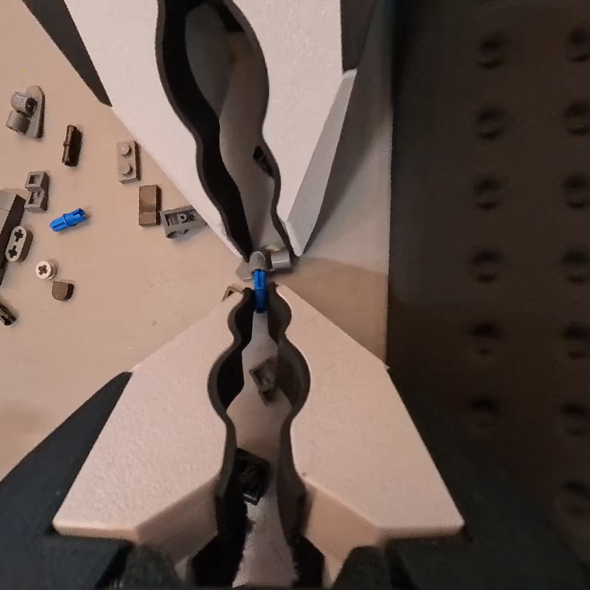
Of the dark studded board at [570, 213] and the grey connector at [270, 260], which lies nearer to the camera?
dark studded board
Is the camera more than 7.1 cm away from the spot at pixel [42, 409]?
Yes.
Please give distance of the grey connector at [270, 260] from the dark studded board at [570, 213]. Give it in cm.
9.3
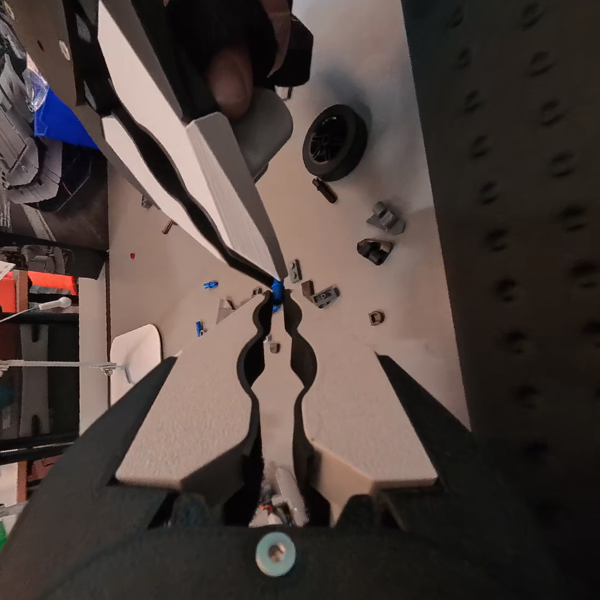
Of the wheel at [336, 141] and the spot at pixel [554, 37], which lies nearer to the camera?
spot at pixel [554, 37]
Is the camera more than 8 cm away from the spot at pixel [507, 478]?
Yes.
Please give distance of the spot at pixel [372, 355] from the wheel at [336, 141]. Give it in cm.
16.6
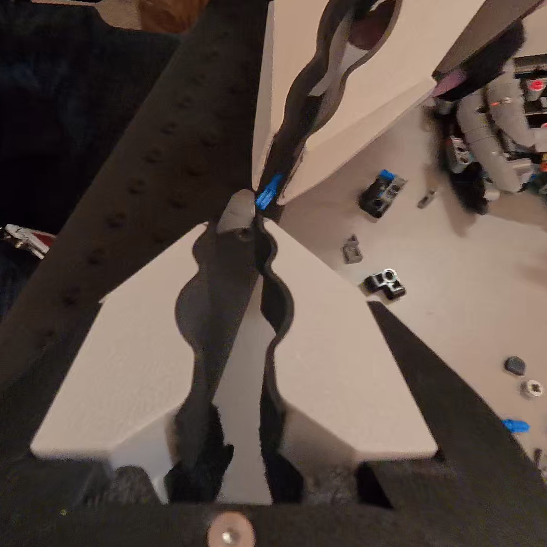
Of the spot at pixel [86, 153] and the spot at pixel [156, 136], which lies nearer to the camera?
spot at pixel [156, 136]
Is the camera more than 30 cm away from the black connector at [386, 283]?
No.
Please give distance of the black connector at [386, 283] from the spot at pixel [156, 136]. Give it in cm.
14.6
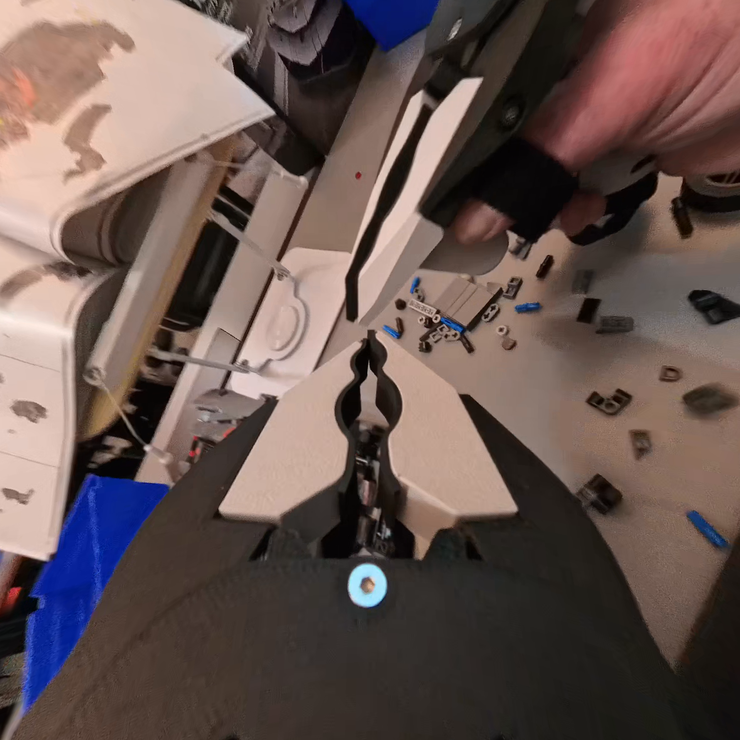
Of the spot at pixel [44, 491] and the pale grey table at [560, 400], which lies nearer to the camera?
pale grey table at [560, 400]
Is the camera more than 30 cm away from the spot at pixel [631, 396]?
No.
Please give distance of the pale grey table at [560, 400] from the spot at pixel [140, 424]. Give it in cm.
223.0
